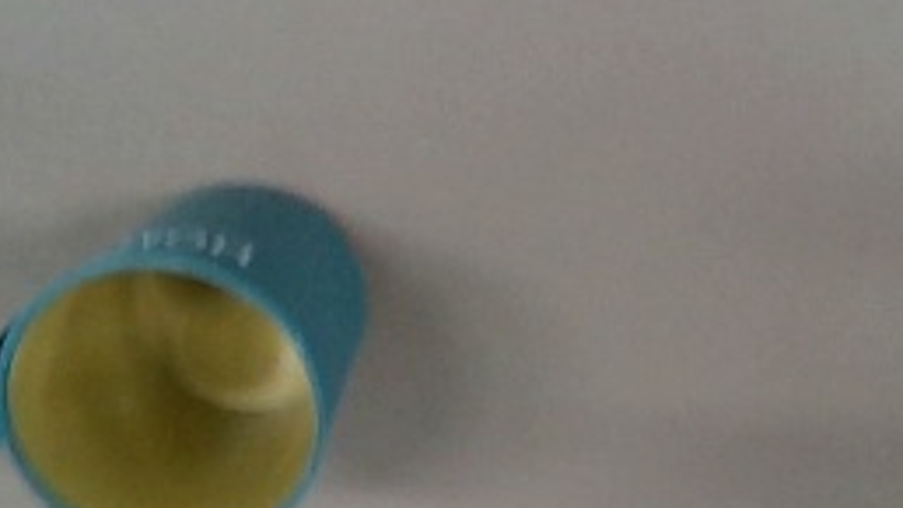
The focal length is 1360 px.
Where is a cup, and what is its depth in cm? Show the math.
Position in the image: (159, 394)
Edges: (49, 504), (345, 241)
Size in pixels = sqrt((345 - 49)^2 + (504 - 241)^2) = 396 px
True size ≈ 11.6 cm
Depth = focal length * true size / size in pixels = 1360 * 11.6 / 396 = 39.8 cm
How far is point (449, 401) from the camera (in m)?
0.440
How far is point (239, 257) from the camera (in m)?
0.353
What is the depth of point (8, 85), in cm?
41.4
